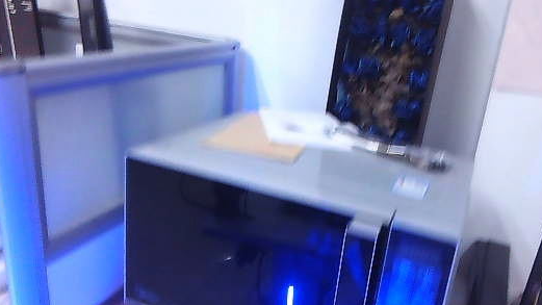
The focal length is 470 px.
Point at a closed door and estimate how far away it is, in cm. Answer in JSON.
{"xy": [234, 263], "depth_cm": 63.5}
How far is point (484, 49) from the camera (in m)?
1.022
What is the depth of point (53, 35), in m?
1.349
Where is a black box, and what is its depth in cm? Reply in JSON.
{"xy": [390, 45], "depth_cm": 100.4}
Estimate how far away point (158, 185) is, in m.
0.642
